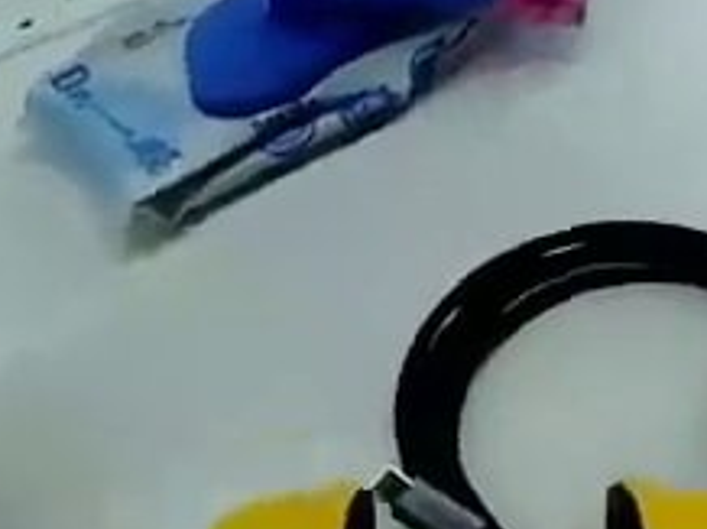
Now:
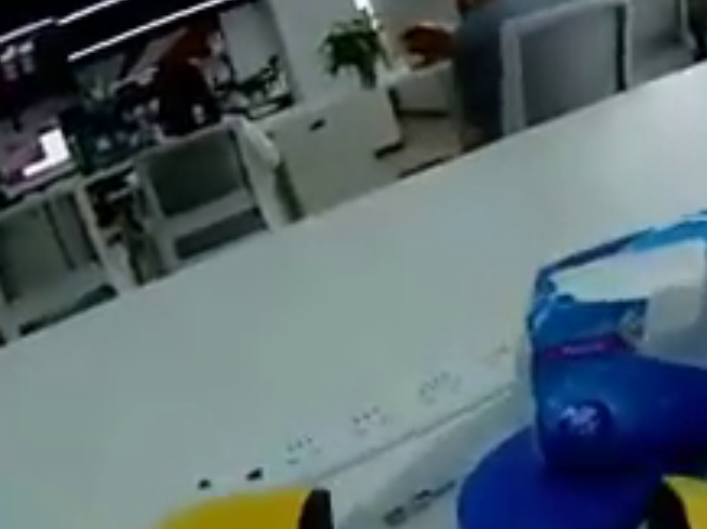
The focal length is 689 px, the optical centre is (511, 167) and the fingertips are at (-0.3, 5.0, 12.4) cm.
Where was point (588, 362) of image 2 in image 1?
out of view
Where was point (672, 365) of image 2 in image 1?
out of view
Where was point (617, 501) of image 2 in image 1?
[329, 41]
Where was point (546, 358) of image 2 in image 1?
out of view
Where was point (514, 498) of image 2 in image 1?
[237, 30]
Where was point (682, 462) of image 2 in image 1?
[390, 19]
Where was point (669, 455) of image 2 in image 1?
[384, 17]
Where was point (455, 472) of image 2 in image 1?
[193, 7]
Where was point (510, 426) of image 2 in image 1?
out of view
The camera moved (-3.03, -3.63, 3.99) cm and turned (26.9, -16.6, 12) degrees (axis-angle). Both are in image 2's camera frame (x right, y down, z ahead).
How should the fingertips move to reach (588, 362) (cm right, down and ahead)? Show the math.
Same point in image 1: out of view, so can't triangulate
Estimated depth ≈ 25.2 cm
Right of the camera ≈ 2.9 cm
Down from the camera ≈ 7.3 cm
Offset = (right, down, depth) − fingertips = (2.9, 7.3, 25.2) − (-0.3, 5.0, 12.4) = (3.2, 2.3, 12.8) cm
Between the fingers? no
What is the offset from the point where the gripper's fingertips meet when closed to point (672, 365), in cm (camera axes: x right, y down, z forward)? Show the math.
Same point in image 1: out of view, so can't triangulate
Estimated depth ≈ 23.5 cm
Right of the camera ≈ 5.8 cm
Down from the camera ≈ 7.1 cm
Offset = (right, down, depth) − fingertips = (5.8, 7.1, 23.5) − (-0.3, 5.0, 12.4) = (6.1, 2.1, 11.1) cm
Between the fingers? no
